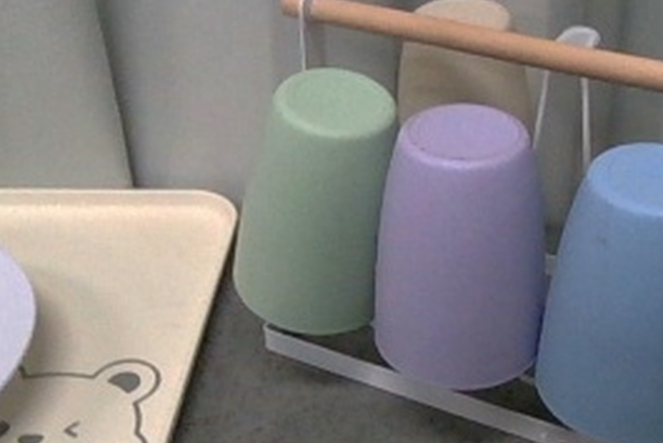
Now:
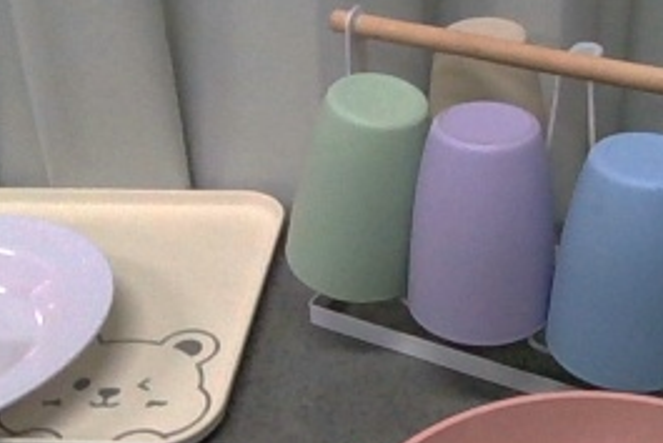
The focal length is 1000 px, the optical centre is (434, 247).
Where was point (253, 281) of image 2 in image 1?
[201, 298]
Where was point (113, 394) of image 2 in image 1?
[35, 442]
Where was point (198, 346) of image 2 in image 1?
[136, 380]
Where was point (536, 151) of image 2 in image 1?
[524, 165]
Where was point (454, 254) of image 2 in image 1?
[427, 286]
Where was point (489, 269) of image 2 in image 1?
[468, 304]
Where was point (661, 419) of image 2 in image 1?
out of view
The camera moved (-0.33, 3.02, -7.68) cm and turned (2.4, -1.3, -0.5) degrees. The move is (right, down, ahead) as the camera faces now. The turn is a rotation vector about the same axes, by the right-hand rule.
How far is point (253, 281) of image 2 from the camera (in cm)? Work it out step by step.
Match in image 1: (201, 298)
Lens distortion: small
With the camera's turn undone = (201, 298) rotated by (-2.4, 1.3, 0.5) degrees = (224, 338)
Parallax in y = 338 - 281 = 57 px
Pixels from centre = 338 - 247 = 91 px
Depth = (focal length * move down - pixels from centre * move ahead) / parallax = (1000 * 3.02 - 91 * (-7.68)) / 57 = (3020 - (-698.88)) / 57 = 3718.88 / 57 = 65.2 cm
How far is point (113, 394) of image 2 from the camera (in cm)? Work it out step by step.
Match in image 1: (35, 442)
Lens distortion: small
With the camera's turn undone = (35, 442) rotated by (-2.4, 1.3, 0.5) degrees = (56, 481)
Parallax in y = 481 - 394 = 87 px
Pixels from centre = 481 - 247 = 234 px
Depth = (focal length * move down - pixels from centre * move ahead) / parallax = (1000 * 3.02 - 234 * (-7.68)) / 87 = (3020 - (-1797.12)) / 87 = 4817.12 / 87 = 55.4 cm
